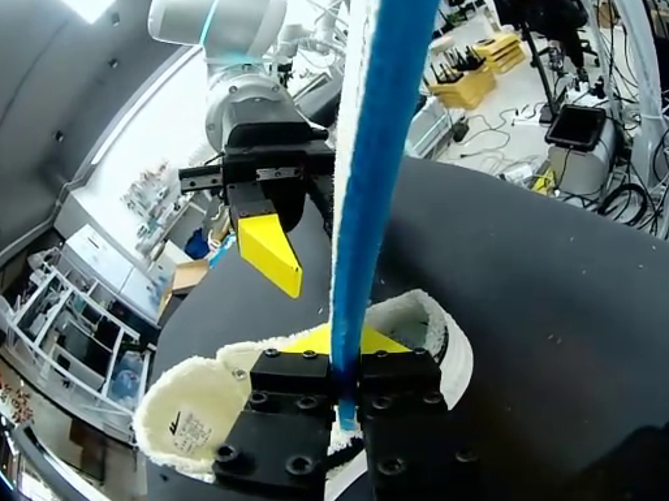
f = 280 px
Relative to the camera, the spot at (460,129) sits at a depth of 62 in.
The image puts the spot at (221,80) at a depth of 9 in.
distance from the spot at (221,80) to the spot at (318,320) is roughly 11 in
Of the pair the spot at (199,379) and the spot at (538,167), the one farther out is the spot at (538,167).
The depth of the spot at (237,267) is 20 in.
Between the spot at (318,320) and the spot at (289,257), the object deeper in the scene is the spot at (318,320).
